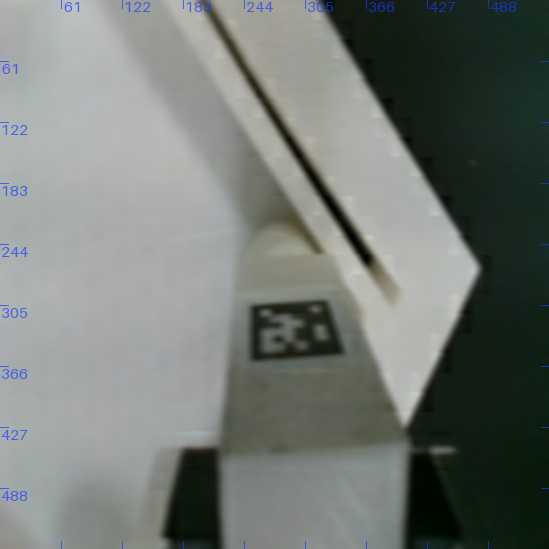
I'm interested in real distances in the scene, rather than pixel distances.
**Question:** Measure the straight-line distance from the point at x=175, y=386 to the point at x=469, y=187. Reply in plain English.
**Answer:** About 123 mm.

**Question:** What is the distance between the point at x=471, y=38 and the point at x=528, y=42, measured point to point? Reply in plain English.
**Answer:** About 23 mm.

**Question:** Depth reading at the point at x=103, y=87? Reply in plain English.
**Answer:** About 134 mm.

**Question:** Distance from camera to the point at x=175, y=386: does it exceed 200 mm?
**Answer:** no

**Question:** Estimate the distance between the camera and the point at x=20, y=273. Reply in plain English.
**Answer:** The camera is 139 mm from the point at x=20, y=273.

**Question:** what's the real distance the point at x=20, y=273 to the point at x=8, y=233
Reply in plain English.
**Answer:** It comes to 9 mm.

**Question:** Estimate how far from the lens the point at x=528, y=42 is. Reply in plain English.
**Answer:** Close to 148 mm.

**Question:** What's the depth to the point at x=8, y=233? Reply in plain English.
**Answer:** 137 mm from the camera.

